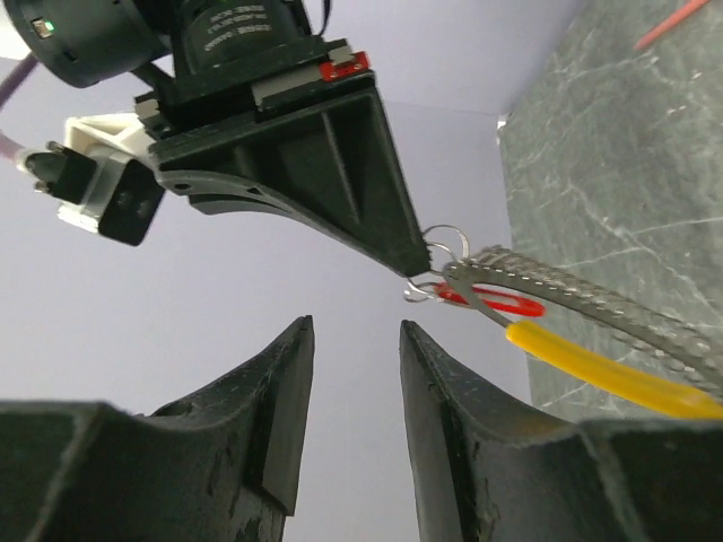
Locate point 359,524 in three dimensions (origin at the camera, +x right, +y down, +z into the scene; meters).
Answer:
(-0.002, 0.375, 0.657)

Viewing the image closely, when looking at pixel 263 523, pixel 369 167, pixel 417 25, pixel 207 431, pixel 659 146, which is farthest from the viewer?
pixel 417 25

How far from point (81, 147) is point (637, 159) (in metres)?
0.58

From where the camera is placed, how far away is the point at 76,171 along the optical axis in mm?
200

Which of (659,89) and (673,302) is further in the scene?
(659,89)

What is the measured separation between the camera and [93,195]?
20.5 cm

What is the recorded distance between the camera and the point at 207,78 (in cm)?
17.8

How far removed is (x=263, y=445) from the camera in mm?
79

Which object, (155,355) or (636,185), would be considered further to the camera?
(155,355)

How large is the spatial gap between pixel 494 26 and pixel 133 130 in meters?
0.75

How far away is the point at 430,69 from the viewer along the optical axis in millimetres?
849

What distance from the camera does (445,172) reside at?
35.57 inches

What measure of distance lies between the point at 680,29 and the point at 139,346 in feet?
2.71

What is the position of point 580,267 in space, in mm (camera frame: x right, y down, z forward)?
(319, -10, 640)

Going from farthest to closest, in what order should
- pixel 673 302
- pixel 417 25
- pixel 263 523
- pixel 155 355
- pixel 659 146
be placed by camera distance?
pixel 417 25
pixel 155 355
pixel 659 146
pixel 673 302
pixel 263 523

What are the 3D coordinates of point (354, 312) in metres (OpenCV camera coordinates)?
(-0.012, 0.066, 0.768)

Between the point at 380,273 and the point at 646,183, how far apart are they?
0.43m

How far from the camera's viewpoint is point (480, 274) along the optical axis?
190 mm

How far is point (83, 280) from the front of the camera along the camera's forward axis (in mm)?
704

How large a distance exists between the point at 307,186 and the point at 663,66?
528 mm

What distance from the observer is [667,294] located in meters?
0.48

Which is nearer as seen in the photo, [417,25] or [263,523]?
[263,523]

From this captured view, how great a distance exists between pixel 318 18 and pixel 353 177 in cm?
67.9
